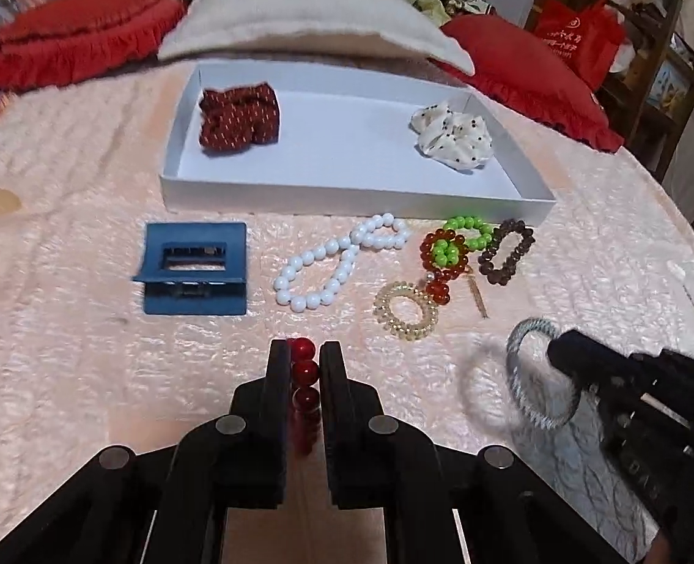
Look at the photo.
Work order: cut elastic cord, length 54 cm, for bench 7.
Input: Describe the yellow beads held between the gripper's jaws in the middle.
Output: The beads between those jaws are red, not yellow.
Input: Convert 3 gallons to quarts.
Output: 3 gallons is 12 quarts.
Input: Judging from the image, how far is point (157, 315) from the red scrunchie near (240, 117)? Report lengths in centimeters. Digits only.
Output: 18.3
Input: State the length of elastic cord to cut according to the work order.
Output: The work order calls for 54 cm of elastic cord.
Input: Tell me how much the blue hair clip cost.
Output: I can't tell what the hair clip cost from a photo.
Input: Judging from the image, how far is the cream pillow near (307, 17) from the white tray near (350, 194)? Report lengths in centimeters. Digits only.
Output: 30.7
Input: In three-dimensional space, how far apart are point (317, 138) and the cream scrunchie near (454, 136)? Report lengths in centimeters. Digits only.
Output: 13.4
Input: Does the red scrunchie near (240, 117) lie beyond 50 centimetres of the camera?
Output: no
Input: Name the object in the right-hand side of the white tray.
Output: It is a white scrunchie with dark spots.
